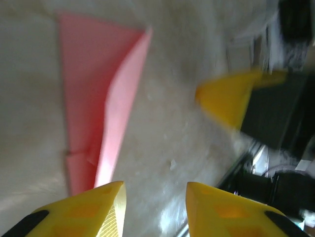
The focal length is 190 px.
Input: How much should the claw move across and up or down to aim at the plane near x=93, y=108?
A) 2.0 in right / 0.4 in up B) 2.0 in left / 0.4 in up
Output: B)
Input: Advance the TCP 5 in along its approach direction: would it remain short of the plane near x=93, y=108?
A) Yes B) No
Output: B)
